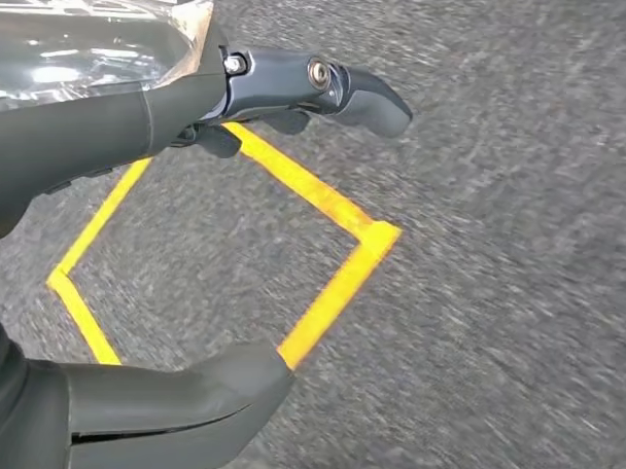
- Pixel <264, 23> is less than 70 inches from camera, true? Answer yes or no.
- Yes.
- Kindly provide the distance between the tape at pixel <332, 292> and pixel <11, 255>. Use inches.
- Approx. 26.3 inches.
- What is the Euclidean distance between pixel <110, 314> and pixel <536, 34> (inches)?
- Approx. 28.9 inches.
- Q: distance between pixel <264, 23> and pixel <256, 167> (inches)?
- Approx. 10.2 inches.
